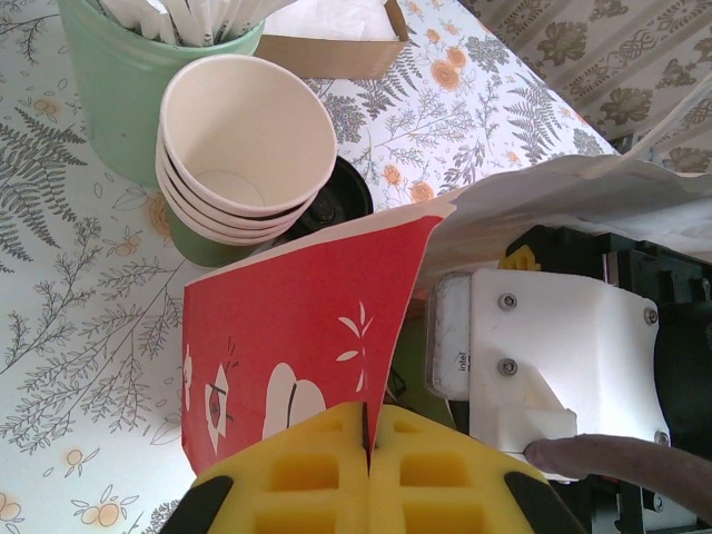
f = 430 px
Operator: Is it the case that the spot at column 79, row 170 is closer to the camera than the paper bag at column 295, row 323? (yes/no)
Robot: no
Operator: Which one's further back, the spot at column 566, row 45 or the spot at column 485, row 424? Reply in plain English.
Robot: Depth comparison of the spot at column 566, row 45 and the spot at column 485, row 424: the farther is the spot at column 566, row 45.
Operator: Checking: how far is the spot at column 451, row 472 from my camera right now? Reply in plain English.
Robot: The z-distance from the camera to the spot at column 451, row 472 is 71 mm.
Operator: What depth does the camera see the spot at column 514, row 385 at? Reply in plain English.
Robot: The image puts the spot at column 514, row 385 at a depth of 129 mm.
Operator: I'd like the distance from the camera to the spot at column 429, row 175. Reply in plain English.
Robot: The distance between the lens and the spot at column 429, row 175 is 473 mm.
